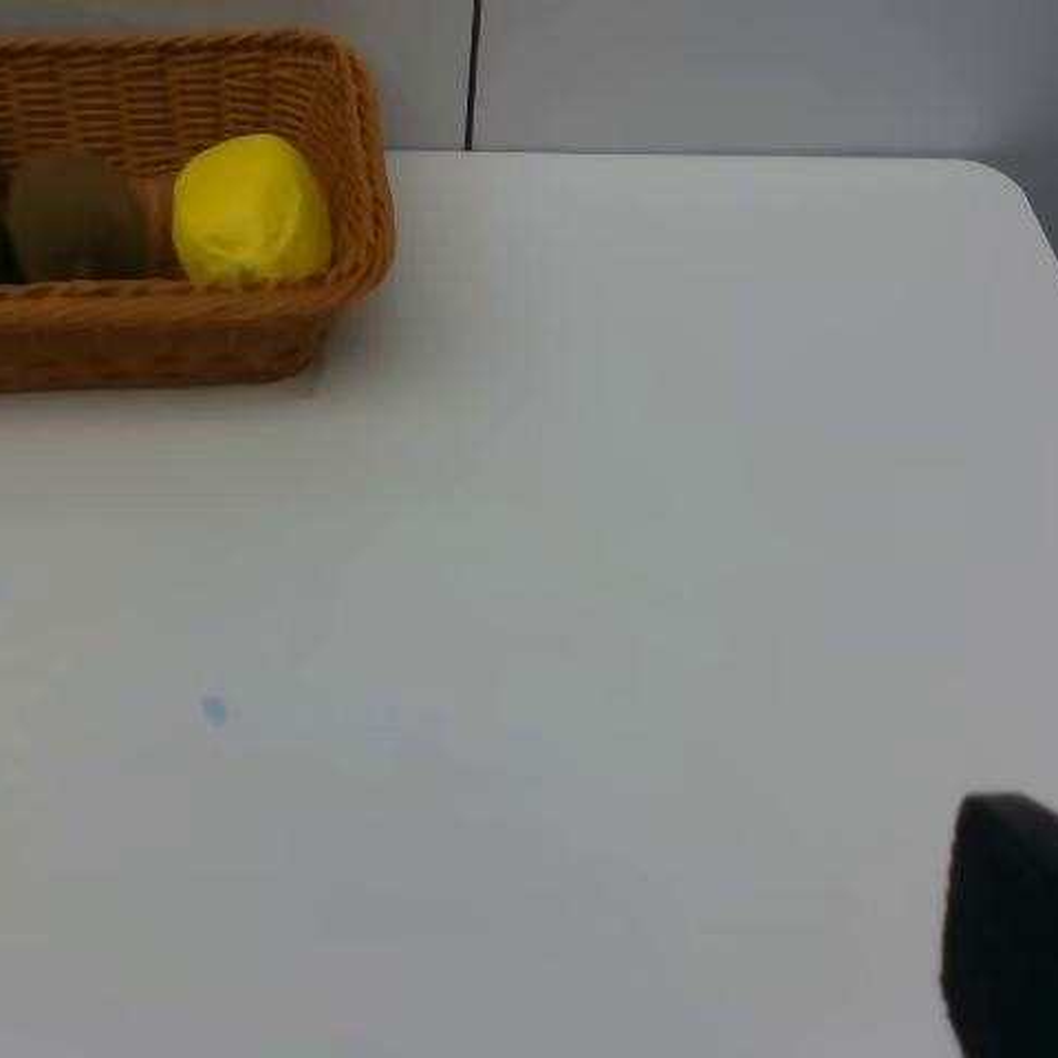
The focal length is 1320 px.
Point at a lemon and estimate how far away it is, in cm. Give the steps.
Position in the image: (252, 203)
Endpoints: (174, 209), (326, 205)
Apparent span = sqrt((326 - 174)^2 + (209 - 205)^2) = 152 px
Actual span: about 5.5 cm
Distance = focal length * actual span / apparent span = 1320 * 5.5 / 152 = 47.8 cm
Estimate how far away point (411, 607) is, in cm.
42.7
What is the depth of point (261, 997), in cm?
34.3
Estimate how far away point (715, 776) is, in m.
0.388
